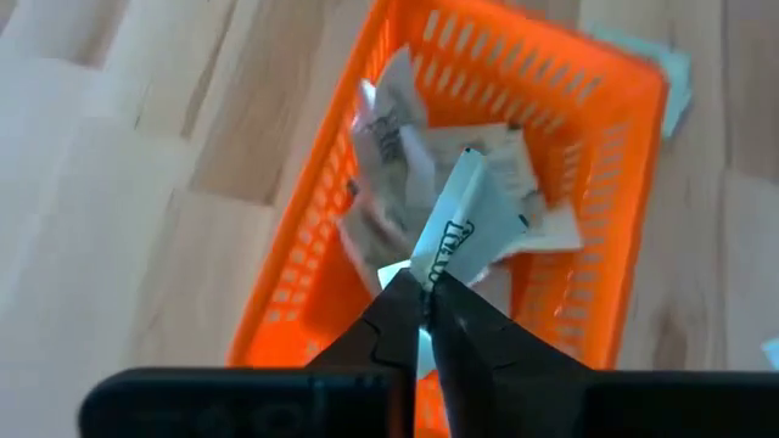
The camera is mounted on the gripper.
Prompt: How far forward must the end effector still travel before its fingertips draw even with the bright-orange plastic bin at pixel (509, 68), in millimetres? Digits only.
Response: 81

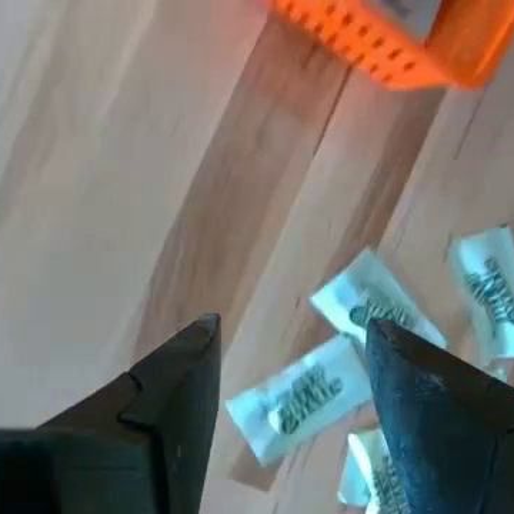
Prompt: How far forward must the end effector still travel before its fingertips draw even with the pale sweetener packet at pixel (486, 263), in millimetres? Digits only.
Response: 108

